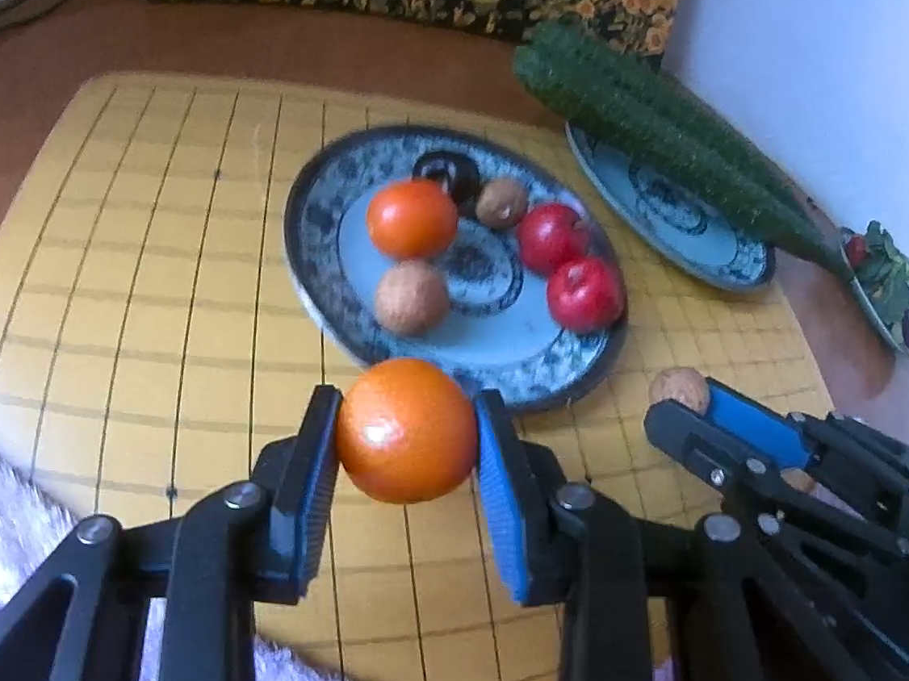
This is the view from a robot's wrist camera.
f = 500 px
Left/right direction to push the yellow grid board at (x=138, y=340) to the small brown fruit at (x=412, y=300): right.
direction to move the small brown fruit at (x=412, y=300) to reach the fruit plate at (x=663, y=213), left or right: right
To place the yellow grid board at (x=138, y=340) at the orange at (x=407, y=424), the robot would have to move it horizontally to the right in the image.
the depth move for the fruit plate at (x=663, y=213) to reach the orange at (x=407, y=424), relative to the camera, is closer
